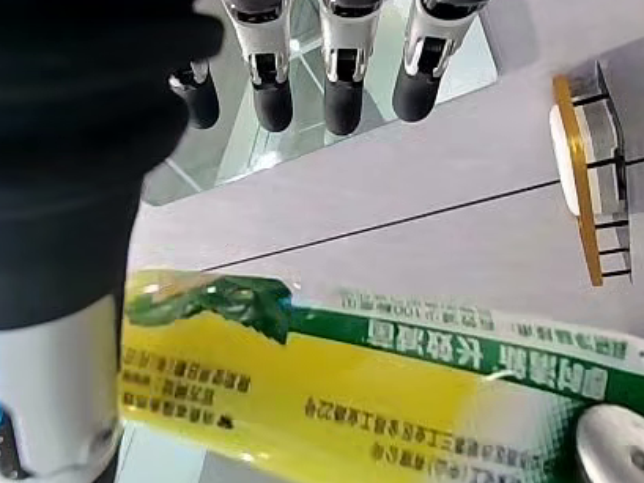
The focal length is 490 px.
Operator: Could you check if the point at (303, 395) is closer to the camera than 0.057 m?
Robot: Nope
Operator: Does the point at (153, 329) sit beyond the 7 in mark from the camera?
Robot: Nope
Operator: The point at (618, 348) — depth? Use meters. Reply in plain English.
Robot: In this image, the depth of the point at (618, 348) is roughly 0.118 m.
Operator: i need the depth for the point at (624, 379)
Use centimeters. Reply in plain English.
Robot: The point at (624, 379) is at a depth of 11.1 cm.
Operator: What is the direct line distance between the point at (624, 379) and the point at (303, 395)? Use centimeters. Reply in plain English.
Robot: In the real scene, the point at (624, 379) and the point at (303, 395) are separated by 7.1 cm, point to point.
